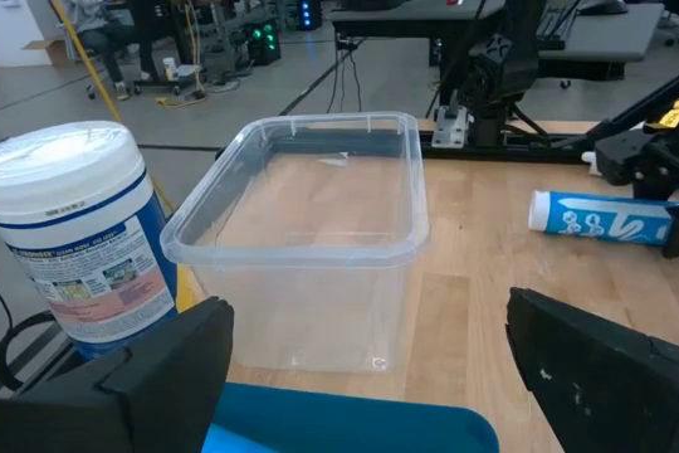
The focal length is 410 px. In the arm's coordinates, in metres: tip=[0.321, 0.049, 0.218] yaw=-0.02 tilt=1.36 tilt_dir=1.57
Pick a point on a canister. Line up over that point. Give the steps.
Canister: pixel (81, 239)
Spot straight below the gripper: below the picture
Gap right in the picture: about -0.182 m
Gap up in the picture: about 0.142 m
Picture right, in the arm's axes = (cos(yaw), sin(yaw)) = (cos(-0.02), sin(-0.02)) = (1.000, -0.020)
Picture up, in the arm's axes = (-sin(yaw), cos(yaw)) = (0.020, 1.000)
Move = gap right * picture right + gap up * picture up = -0.182 * (1.000, -0.020) + 0.142 * (0.020, 1.000) = (-0.179, 0.146) m
Target = tip + move = (0.321, 0.049) + (-0.179, 0.146) = (0.142, 0.195) m
Length of the move = sqrt((-0.179)^2 + 0.146^2) = 0.231 m
Already lined up (within 0.02 m)? 0.231 >= 0.02, so no
